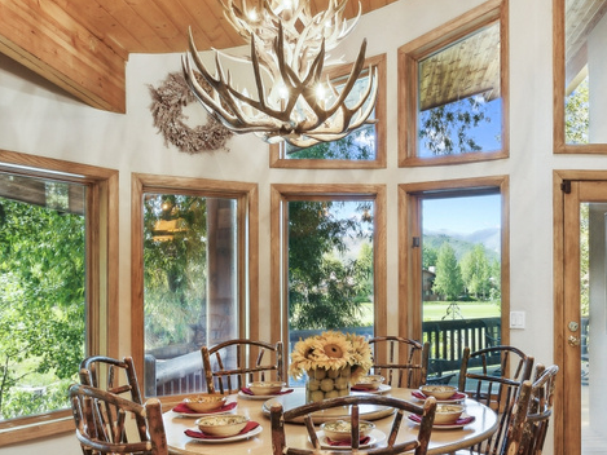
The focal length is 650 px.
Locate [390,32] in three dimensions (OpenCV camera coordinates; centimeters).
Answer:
(65, -139, 480)

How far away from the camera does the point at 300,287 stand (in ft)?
15.8

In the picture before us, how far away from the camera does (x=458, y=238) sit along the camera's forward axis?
4404 millimetres

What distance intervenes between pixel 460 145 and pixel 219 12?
67.9 inches

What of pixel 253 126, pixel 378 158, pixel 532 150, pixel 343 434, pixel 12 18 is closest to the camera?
pixel 343 434

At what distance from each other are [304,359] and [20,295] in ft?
6.94

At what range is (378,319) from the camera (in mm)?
4621

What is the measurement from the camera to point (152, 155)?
179 inches

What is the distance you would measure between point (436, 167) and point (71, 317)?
253 centimetres

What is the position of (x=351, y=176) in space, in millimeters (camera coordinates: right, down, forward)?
(364, -358, 4740)

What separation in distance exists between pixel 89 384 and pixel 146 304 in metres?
2.04

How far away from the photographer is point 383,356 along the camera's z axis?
14.8 feet

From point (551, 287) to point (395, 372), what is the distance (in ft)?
4.25

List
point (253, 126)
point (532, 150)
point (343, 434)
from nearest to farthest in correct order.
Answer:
1. point (343, 434)
2. point (253, 126)
3. point (532, 150)

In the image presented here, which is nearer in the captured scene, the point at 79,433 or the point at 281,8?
the point at 79,433

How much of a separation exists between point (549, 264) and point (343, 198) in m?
1.60

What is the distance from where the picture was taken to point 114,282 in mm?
4331

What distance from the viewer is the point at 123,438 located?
237 centimetres

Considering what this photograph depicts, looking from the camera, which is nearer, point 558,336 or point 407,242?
point 558,336

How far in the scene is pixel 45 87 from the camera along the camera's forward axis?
4121 mm

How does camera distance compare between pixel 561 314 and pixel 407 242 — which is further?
pixel 407 242

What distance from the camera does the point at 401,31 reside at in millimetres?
4751

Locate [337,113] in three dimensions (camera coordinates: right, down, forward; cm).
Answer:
(16, -50, 294)
